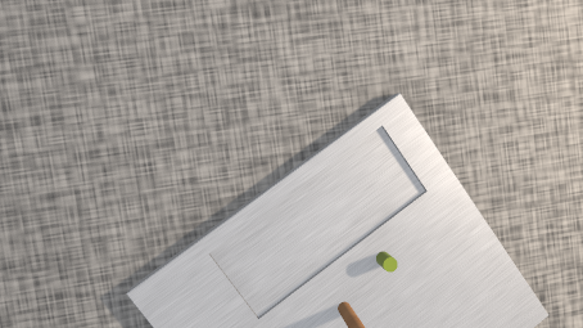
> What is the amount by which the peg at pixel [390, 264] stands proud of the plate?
Roughly 0.013 meters.
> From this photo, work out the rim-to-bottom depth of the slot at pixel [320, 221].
Roughly 0.003 meters.
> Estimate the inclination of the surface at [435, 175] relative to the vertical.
Roughly 90 deg.
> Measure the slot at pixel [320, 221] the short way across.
Roughly 0.048 meters.
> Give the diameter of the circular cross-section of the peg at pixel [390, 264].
Roughly 0.008 meters.
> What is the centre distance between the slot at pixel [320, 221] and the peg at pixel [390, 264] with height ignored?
Roughly 0.044 meters.
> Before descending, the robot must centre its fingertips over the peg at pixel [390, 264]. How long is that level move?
Roughly 0.075 meters.
